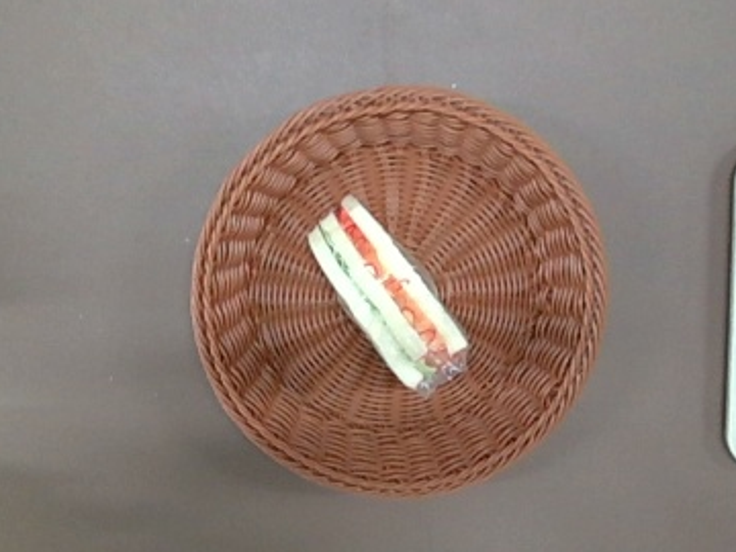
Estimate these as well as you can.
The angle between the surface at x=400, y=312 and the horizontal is 42 deg.
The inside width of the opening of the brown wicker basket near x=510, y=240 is 27.2 centimetres.
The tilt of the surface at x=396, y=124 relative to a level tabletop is 65 deg.
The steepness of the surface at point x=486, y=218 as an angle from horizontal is 0 deg.
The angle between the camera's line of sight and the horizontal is 82 deg.
